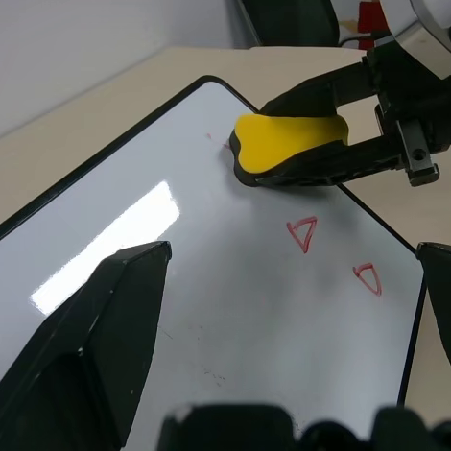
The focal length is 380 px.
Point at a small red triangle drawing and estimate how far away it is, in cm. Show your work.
Pixel: (304, 245)
Edge pixels: (301, 220), (308, 248)
Size in the image = sqrt((308 - 301)^2 + (248 - 220)^2) = 29 px
Physical size ≈ 1.7 cm
Depth = focal length * physical size / size in the image = 380 * 1.7 / 29 = 22.3 cm
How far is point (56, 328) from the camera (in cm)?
6.2
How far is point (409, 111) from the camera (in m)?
0.170
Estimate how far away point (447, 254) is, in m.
0.090
